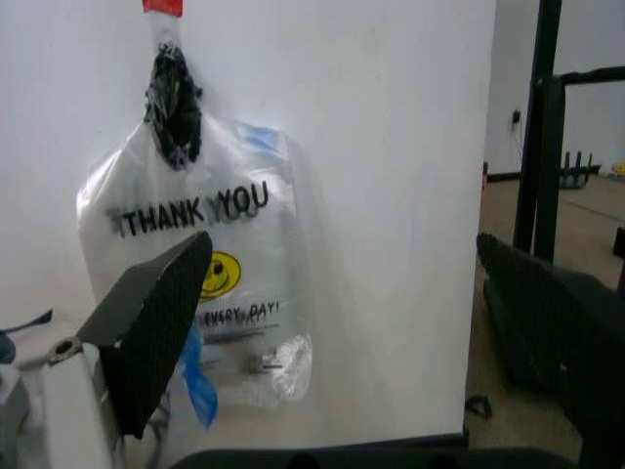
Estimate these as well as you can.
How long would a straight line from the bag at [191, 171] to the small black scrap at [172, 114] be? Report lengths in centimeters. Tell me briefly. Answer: About 6.7 centimetres apart.
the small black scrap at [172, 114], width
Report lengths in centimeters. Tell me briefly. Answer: Probably around 8.1 centimetres.
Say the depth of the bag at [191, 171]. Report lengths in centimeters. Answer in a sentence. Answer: I'd say 49.0 centimetres.
